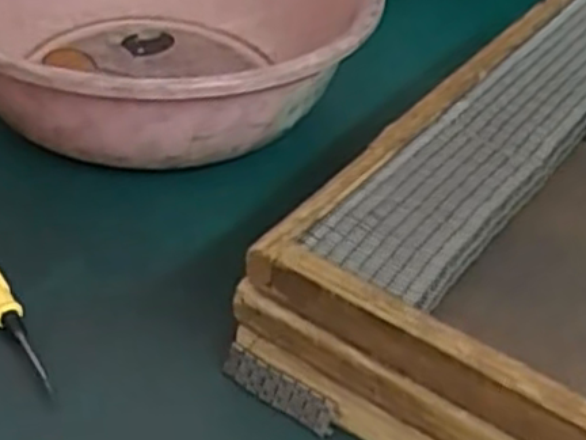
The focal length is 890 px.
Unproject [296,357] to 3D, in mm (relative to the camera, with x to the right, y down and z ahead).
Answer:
(1, 64, 414)

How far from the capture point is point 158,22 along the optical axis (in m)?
0.700

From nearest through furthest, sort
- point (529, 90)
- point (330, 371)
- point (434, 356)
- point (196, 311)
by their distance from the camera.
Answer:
point (434, 356) < point (330, 371) < point (196, 311) < point (529, 90)

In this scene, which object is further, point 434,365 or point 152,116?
point 152,116

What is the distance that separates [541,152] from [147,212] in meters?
0.229

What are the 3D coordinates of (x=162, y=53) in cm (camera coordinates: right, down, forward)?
(-10.1, -12.8, 68.3)

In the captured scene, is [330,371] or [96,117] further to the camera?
[96,117]

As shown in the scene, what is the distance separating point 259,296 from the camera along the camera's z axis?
409 millimetres

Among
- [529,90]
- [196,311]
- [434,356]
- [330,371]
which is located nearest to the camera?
[434,356]

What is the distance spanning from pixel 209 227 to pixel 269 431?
15.0cm

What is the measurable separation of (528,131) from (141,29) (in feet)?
1.045

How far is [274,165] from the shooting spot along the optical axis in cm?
58.7

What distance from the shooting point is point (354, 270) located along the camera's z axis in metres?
0.396

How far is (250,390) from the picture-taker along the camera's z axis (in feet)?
1.421

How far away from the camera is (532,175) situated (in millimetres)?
472

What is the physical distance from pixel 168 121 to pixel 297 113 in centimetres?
9.3

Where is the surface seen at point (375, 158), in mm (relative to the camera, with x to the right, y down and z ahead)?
(41, -31, 463)

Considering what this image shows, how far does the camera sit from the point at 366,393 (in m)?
0.394

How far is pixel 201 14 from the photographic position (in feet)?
2.312

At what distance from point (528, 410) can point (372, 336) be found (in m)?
0.069

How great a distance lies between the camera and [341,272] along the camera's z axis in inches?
15.47

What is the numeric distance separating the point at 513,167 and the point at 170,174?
209mm

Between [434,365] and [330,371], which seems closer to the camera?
[434,365]
